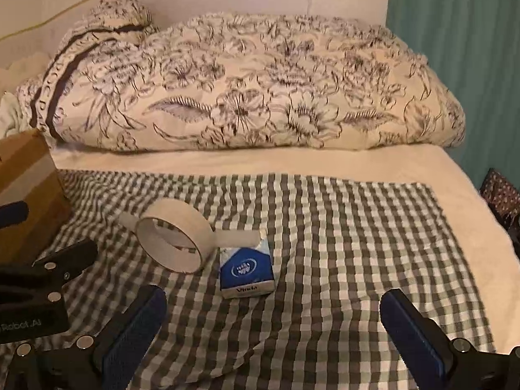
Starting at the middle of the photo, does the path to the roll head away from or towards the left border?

towards

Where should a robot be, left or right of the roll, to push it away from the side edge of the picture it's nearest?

left

